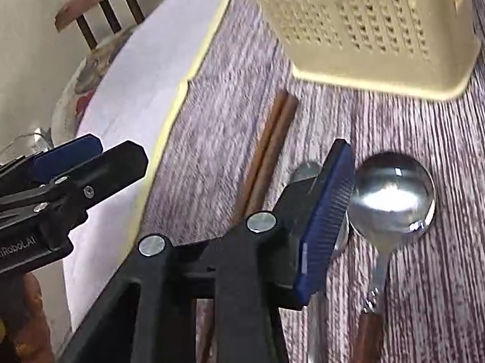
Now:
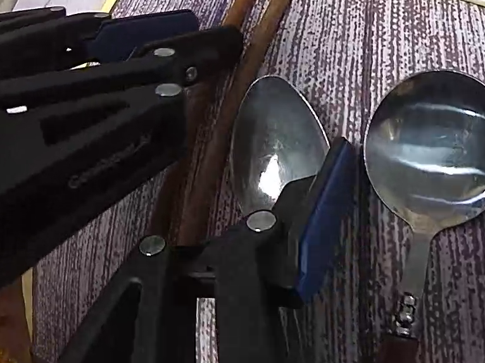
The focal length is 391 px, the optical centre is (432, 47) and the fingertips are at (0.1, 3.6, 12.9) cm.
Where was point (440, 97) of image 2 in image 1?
[387, 165]
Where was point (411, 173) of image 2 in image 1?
[374, 213]
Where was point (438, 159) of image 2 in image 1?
[389, 202]
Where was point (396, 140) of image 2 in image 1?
[361, 194]
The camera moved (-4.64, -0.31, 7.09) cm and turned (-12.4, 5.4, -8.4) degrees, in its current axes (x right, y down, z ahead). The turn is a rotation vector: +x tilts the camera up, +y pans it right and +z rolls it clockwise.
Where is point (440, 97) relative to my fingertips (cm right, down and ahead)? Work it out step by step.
Match in image 1: (387, 165)
Lens distortion: small
Without the rotation = (387, 165) rotated by (12.4, -5.4, 8.4) degrees = (341, 68)
Parallax in x = 341 - 440 = -99 px
Pixels from centre = 341 - 432 = -91 px
Depth = (focal length * move right - pixels from centre * move ahead) / parallax = (391 * (-4.64) - (-91) * 7.09) / (-99) = (-1814.24 - (-645.19)) / (-99) = -1169.05 / (-99) = 11.8 cm
Right of the camera = (x - centre x) * depth / focal length = (440 - 432) * 11.8 / 391 = 0.2 cm
Down from the camera = (y - centre y) * depth / focal length = (97 - 47) * 11.8 / 391 = 1.5 cm
Offset = (right, down, depth) - fingertips = (0.2, 1.5, 11.8) - (0.1, 3.6, 12.9) = (0.1, -2.1, -1.1) cm
Between the fingers? no
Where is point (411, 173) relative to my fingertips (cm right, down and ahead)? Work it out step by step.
Match in image 1: (374, 213)
Lens distortion: too large to triangulate
Estimated depth: about 10.9 cm
Right of the camera: about -0.6 cm
Down from the camera: about 3.7 cm
Offset = (right, down, depth) - fingertips = (-0.6, 3.7, 10.9) - (0.1, 3.6, 12.9) = (-0.7, 0.1, -2.0) cm
Between the fingers? yes
